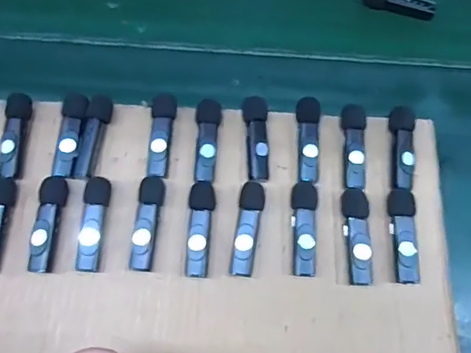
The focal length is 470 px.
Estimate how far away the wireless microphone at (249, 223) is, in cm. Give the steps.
Edges: (254, 181), (241, 276)
Physical size across the line of sight ≈ 6.8 cm
Size in the image = sqrt((254 - 241)^2 + (276 - 181)^2) = 96 px
Depth = focal length * physical size / size in the image = 470 * 6.8 / 96 = 33.3 cm
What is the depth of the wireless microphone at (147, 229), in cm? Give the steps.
Edges: (155, 176), (139, 271)
Physical size across the line of sight ≈ 6.8 cm
Size in the image = sqrt((155 - 139)^2 + (271 - 176)^2) = 96 px
Depth = focal length * physical size / size in the image = 470 * 6.8 / 96 = 33.3 cm
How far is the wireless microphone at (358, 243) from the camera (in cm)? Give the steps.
Edges: (353, 188), (360, 286)
Physical size across the line of sight ≈ 6.9 cm
Size in the image = sqrt((360 - 353)^2 + (286 - 188)^2) = 98 px
Depth = focal length * physical size / size in the image = 470 * 6.9 / 98 = 33.1 cm
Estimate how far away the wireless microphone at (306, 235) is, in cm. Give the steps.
Edges: (304, 182), (304, 276)
Physical size across the line of sight ≈ 6.7 cm
Size in the image = 276 - 182 = 94 px
Depth = focal length * physical size / size in the image = 470 * 6.7 / 94 = 33.5 cm
